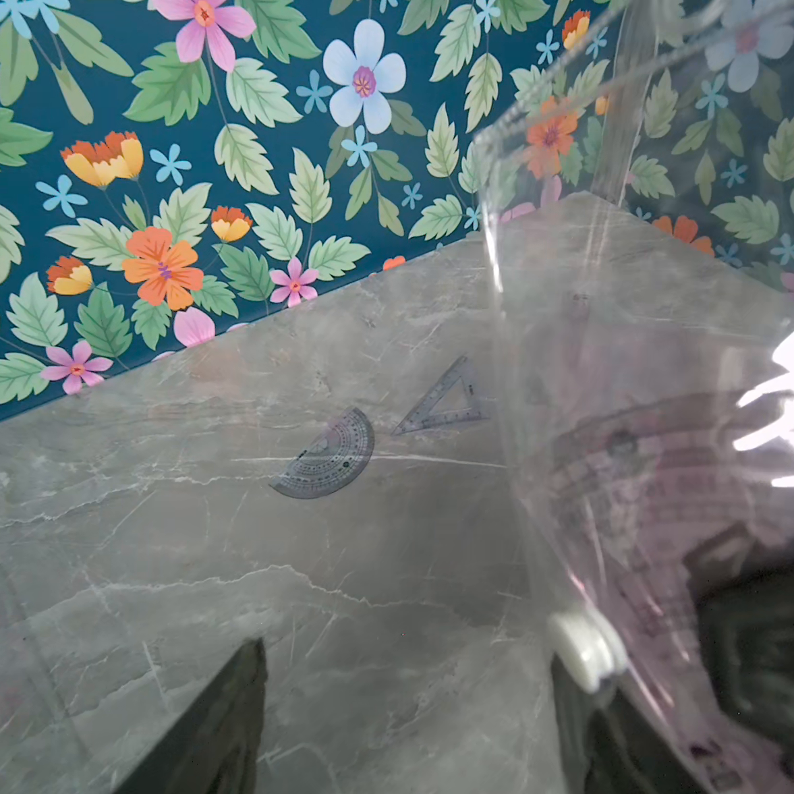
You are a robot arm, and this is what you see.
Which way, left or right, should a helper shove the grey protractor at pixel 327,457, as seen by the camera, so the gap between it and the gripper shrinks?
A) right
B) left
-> A)
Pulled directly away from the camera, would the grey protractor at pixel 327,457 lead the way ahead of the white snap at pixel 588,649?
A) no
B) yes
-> B)
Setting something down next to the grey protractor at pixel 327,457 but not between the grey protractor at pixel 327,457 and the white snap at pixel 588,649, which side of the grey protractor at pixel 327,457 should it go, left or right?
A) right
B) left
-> B)
